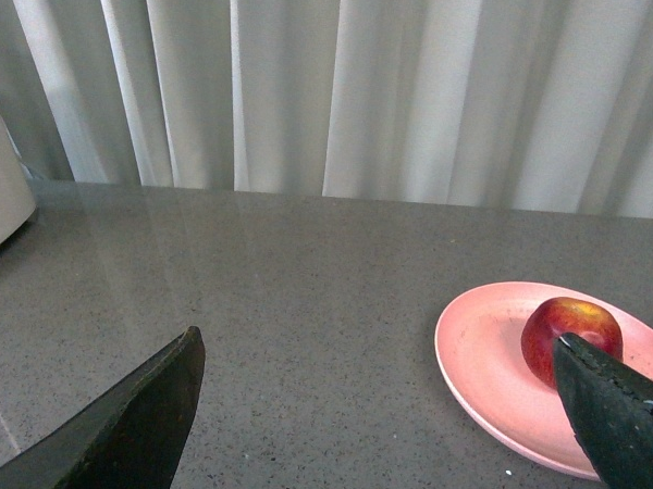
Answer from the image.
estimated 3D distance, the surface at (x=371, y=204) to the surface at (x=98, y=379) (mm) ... 465
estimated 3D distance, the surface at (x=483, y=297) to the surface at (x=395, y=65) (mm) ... 365
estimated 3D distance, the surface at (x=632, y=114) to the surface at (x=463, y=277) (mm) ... 364
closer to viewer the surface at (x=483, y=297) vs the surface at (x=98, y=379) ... surface at (x=98, y=379)
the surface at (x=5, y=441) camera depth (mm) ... 345
